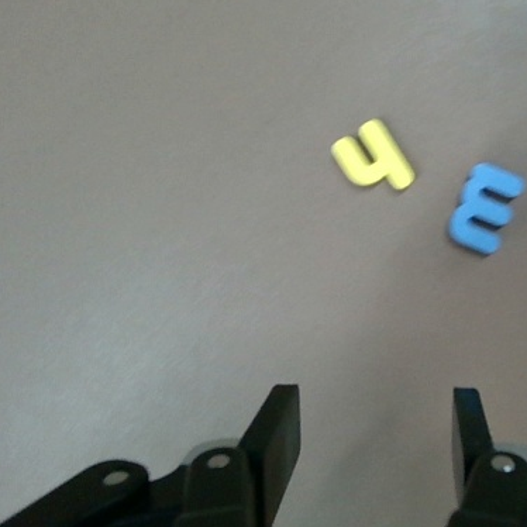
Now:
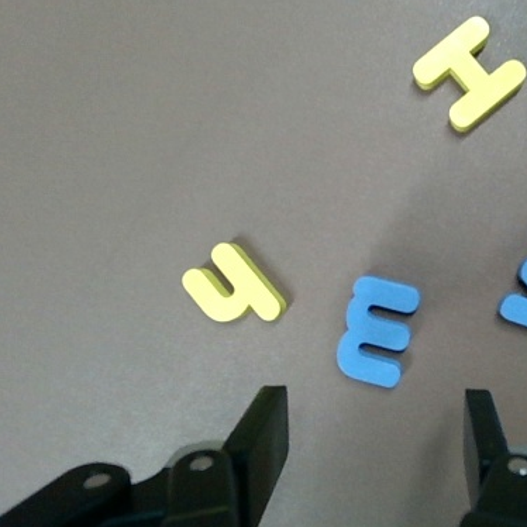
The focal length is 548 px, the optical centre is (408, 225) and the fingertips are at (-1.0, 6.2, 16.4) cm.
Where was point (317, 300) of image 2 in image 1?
[440, 176]
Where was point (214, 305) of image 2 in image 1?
[356, 171]
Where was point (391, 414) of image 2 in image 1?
[485, 277]
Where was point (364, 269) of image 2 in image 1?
[482, 157]
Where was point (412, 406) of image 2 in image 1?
[502, 272]
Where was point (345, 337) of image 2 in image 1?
[459, 210]
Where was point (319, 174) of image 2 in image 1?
[454, 77]
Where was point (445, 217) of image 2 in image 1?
out of view
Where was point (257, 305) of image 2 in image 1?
[391, 174]
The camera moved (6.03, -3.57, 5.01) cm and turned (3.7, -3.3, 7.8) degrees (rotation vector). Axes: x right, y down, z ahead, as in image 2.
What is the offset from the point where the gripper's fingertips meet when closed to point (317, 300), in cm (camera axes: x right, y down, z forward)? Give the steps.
In image 1: (440, 176)
Lens distortion: small
Corrected for the turn = (440, 176) rotated by (-3.7, 3.3, -7.8) degrees = (467, 205)
Disparity in x = 467 − 317 = 150 px
Pixels from centre = 467 − 408 = 59 px
Depth = (focal length × move right − pixels from centre × move ahead) / disparity = (548 × 6.03 − 59 × 5.01) / 150 = (3304.44 − 295.59) / 150 = 3008.85 / 150 = 20.1 cm
Right of the camera = (x − centre x) × depth / focal length = (317 − 408) × 20.1 / 548 = -3.3 cm
Down from the camera = (y − centre y) × depth / focal length = (300 − 225) × 20.1 / 548 = 2.8 cm
Offset = (right, down, depth) − fingertips = (-3.3, 2.8, 20.1) − (-1.0, 6.2, 16.4) = (-2.3, -3.4, 3.7) cm
Would the fingertips close on that exact spot? no
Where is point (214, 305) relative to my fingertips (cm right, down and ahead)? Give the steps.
In image 1: (356, 171)
Lens distortion: small
Corrected for the turn = (356, 171) rotated by (-3.7, 3.3, -7.8) degrees = (383, 212)
Disparity in x = 383 − 214 = 169 px
Pixels from centre = 383 − 408 = -25 px
Depth = (focal length × move right − pixels from centre × move ahead) / disparity = (548 × 6.03 − (-25) × 5.01) / 169 = (3304.44 − (-125.25)) / 169 = 3429.69 / 169 = 20.3 cm
Right of the camera = (x − centre x) × depth / focal length = (214 − 408) × 20.3 / 548 = -7.2 cm
Down from the camera = (y − centre y) × depth / focal length = (305 − 225) × 20.3 / 548 = 3.0 cm
Offset = (right, down, depth) − fingertips = (-7.2, 3.0, 20.3) − (-1.0, 6.2, 16.4) = (-6.2, -3.2, 3.9) cm
Would the fingertips close on that exact spot? no
